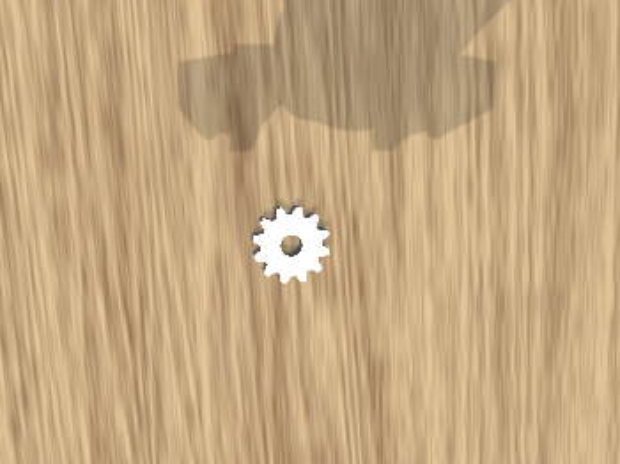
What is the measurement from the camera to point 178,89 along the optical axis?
0.365 meters

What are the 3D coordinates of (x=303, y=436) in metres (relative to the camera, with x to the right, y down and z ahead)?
(-0.003, 0.106, 0.392)

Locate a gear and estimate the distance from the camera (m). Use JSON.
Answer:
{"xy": [296, 257], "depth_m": 0.366}

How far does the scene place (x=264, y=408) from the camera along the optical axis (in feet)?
1.272

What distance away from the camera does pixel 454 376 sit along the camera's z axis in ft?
1.306

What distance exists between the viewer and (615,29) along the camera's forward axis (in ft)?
1.272

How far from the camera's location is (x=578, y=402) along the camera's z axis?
0.408 meters

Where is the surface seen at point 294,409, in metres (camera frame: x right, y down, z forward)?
(-0.008, 0.091, 0.390)

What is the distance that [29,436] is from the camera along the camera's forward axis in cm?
37.4

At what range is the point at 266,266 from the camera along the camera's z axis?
0.365 m

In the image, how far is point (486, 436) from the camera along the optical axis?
404 mm
